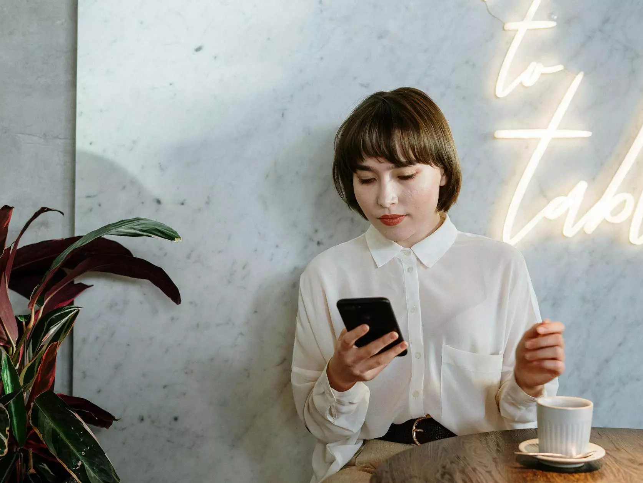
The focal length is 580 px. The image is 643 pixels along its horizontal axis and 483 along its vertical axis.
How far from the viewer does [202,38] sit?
1.54 metres

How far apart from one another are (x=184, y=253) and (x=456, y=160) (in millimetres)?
747

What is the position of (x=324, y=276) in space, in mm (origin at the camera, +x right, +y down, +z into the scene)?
(8, 86, 1445)

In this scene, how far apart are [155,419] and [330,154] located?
85cm

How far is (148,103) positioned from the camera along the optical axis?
1.53 metres

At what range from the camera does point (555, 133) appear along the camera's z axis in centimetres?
155

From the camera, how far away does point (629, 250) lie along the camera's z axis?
158cm

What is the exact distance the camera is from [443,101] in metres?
1.58

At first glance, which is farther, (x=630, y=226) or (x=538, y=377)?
(x=630, y=226)

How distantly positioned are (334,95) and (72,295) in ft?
2.78

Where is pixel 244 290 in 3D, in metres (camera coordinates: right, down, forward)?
(-0.21, 0.13, 1.57)

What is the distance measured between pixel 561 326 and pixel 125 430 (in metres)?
1.13

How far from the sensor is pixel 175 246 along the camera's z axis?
1548 millimetres

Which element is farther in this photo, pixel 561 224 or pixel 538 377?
pixel 561 224

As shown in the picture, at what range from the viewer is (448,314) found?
1361 millimetres

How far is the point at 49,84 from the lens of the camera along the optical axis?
1.54 m

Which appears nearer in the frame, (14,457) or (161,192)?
(14,457)

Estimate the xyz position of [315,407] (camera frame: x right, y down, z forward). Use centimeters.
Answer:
(-1, 38, 131)

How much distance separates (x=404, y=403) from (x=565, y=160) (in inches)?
31.5

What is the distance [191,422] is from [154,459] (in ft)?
0.44

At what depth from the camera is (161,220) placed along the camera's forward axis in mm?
1537
